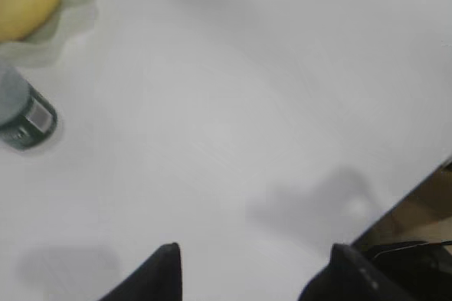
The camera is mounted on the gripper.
The lateral correction needed for the bottle near <27, 116> is to the left.
Projected onto the approach axis, the distance from the fingertips to the bottle near <27, 116> comes to 23.7 cm.
